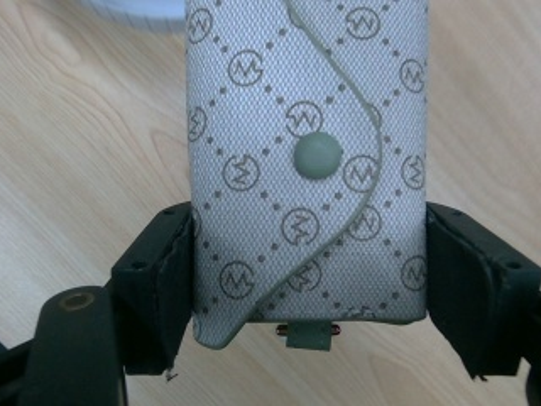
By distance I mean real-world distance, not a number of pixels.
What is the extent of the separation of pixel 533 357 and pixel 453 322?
1.5 cm

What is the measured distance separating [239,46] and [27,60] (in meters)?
0.179

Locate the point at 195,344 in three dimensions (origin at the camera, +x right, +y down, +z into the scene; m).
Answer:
(-0.041, 0.077, 0.200)

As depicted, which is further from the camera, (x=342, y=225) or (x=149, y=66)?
(x=149, y=66)

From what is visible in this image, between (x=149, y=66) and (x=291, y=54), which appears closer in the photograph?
(x=291, y=54)

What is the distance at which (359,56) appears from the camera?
0.249 feet

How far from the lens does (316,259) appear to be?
7.7cm

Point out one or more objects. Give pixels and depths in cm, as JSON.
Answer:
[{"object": "grey patterned pouch", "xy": [308, 159], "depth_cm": 7.3}]

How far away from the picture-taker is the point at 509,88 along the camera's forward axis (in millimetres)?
218

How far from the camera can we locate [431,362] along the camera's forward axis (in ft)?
0.691

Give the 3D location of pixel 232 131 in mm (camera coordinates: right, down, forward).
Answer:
(-8, -15, 76)

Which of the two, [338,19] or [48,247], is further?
[48,247]

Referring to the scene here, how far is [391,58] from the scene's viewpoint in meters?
0.077

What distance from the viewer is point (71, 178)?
0.651 feet

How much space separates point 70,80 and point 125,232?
0.088 m

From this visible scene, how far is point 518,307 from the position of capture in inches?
2.50

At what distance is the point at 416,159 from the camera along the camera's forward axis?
0.258 feet
